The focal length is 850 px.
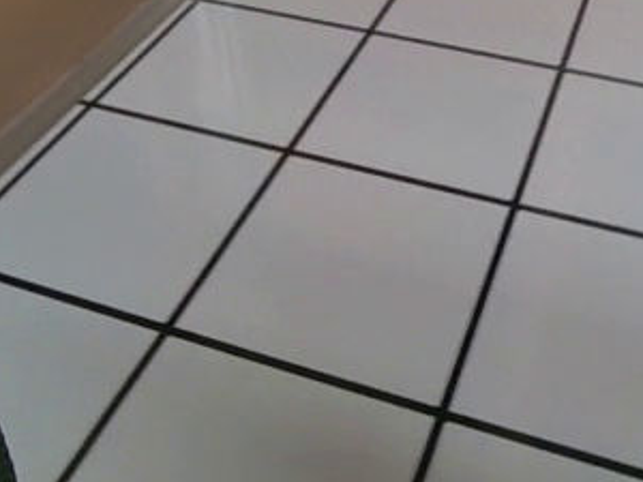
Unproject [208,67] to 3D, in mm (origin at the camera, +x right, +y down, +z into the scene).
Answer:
(-55, -86, 416)

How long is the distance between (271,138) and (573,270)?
14.4 centimetres

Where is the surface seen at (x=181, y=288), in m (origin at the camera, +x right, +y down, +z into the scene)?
(-0.050, 0.016, 0.319)

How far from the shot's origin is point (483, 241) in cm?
32.6

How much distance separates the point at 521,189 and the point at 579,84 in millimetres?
81

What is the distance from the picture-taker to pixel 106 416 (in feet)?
0.932

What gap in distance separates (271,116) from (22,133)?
0.120m

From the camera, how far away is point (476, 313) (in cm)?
30.1

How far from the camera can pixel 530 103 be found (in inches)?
15.07

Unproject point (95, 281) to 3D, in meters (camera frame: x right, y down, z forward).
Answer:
(-0.082, 0.014, 0.324)

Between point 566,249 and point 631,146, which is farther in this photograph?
point 631,146

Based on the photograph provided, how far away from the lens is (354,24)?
43.6 centimetres

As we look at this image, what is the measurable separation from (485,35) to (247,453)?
0.252 metres

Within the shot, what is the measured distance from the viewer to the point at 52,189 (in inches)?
14.22

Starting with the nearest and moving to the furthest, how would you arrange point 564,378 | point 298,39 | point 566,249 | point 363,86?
1. point 564,378
2. point 566,249
3. point 363,86
4. point 298,39

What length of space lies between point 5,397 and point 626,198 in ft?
0.787

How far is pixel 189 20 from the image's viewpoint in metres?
0.448

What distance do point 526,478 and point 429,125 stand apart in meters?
0.171

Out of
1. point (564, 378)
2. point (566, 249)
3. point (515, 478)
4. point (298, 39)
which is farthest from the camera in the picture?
point (298, 39)

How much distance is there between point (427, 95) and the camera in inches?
15.41

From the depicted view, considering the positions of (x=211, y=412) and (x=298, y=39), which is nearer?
(x=211, y=412)

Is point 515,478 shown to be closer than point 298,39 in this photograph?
Yes

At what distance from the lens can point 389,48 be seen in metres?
0.420
